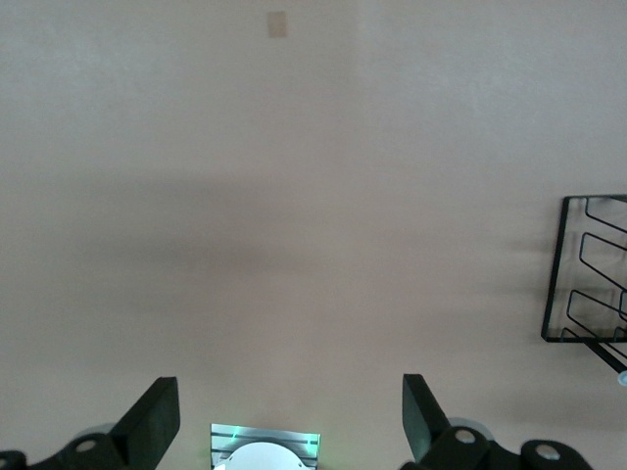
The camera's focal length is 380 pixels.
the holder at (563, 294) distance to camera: 22.1in
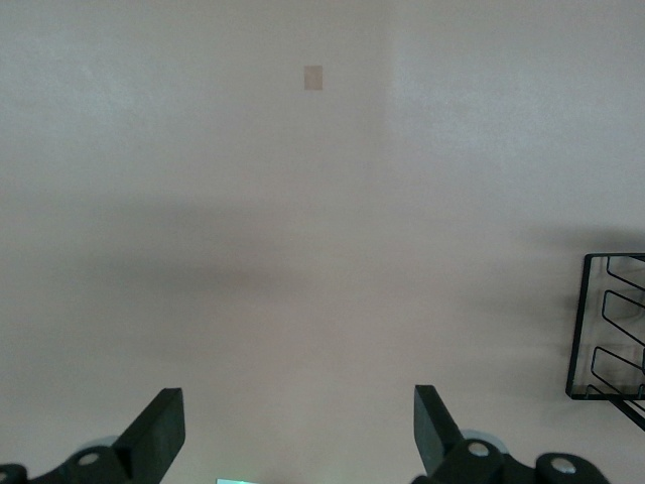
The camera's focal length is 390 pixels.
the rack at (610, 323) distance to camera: 22.3in
